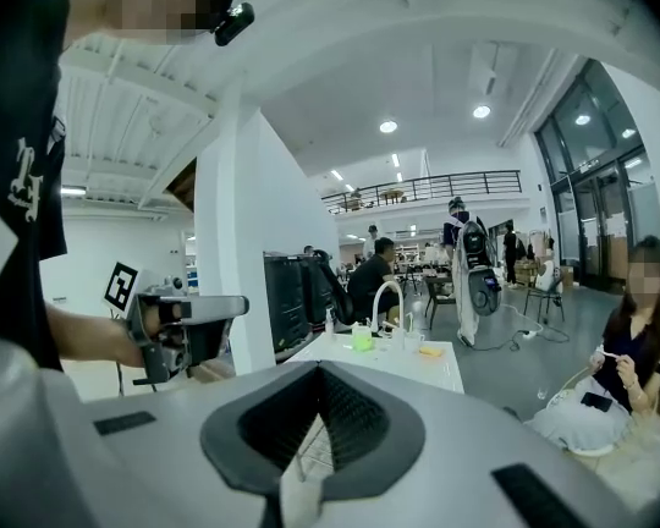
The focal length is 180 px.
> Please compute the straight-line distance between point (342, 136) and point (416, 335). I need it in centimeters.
689 centimeters.
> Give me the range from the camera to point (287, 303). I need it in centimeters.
174 centimeters.
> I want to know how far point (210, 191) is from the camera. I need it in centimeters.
170 centimeters.
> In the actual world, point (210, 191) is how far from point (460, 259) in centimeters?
261 centimeters.
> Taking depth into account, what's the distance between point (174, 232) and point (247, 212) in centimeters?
395 centimeters.
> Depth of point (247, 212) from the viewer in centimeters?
118 centimeters.
